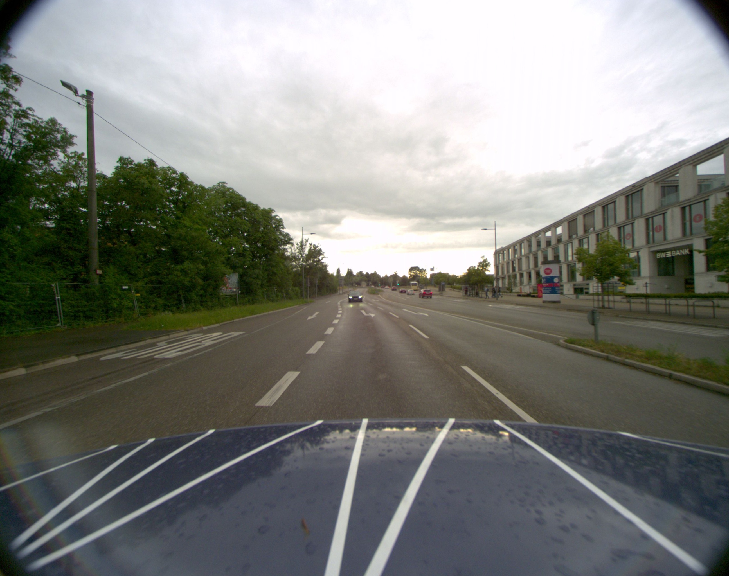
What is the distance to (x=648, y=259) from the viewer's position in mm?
31930

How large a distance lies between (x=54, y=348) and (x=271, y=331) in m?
6.39

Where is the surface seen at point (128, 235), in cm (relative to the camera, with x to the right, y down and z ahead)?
(-1633, -377, 1758)

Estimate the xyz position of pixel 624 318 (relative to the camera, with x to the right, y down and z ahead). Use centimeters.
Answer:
(1472, 159, 1455)

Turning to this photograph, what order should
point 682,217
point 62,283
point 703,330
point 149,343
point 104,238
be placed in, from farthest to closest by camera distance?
1. point 682,217
2. point 104,238
3. point 62,283
4. point 703,330
5. point 149,343

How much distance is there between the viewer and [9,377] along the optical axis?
546 centimetres

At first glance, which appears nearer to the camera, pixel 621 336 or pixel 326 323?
pixel 621 336

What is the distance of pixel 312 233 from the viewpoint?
35282mm

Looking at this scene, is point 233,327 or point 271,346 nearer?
point 271,346

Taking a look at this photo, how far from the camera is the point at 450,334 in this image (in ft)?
29.4

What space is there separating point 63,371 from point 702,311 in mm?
29751

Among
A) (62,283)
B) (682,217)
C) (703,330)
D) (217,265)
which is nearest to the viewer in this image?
(703,330)

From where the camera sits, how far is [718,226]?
11462 millimetres

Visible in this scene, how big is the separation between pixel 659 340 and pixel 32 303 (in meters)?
23.0

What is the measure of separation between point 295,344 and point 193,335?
582cm

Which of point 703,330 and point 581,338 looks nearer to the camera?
point 581,338

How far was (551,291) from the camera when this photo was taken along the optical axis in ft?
80.0

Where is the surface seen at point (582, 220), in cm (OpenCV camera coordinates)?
(3714, -1214, 4395)

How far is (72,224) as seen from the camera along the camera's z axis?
522 inches

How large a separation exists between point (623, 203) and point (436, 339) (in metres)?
45.3

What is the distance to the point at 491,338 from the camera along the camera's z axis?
8.37m

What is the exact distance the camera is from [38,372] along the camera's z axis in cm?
592

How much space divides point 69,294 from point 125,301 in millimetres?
2107
